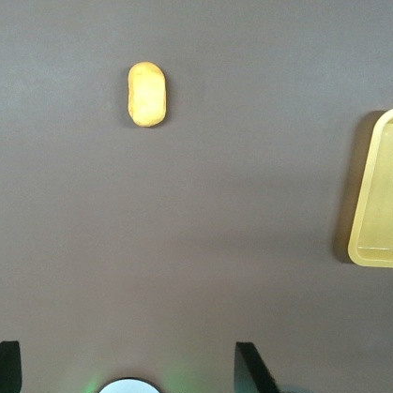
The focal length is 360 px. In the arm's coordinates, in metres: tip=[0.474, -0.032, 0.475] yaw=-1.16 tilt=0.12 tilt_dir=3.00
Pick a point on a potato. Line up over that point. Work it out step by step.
Potato: pixel (148, 95)
Going straight down, the gripper lands at: (162, 212)
Gap right in the picture ~ -0.016 m
Gap up in the picture ~ 0.183 m
Picture right, in the arm's axes = (cos(yaw), sin(yaw)) = (cos(-1.16), sin(-1.16)) = (0.399, -0.917)
Picture up, in the arm's axes = (-sin(yaw), cos(yaw)) = (0.917, 0.399)
Move = gap right * picture right + gap up * picture up = -0.016 * (0.399, -0.917) + 0.183 * (0.917, 0.399) = (0.161, 0.088) m
Target = tip + move = (0.474, -0.032) + (0.161, 0.088) = (0.635, 0.056) m
Distance to move = sqrt(0.161**2 + 0.088**2) = 0.183 m
Lined up before moving (within 0.02 m)? 0.183 >= 0.02, so no
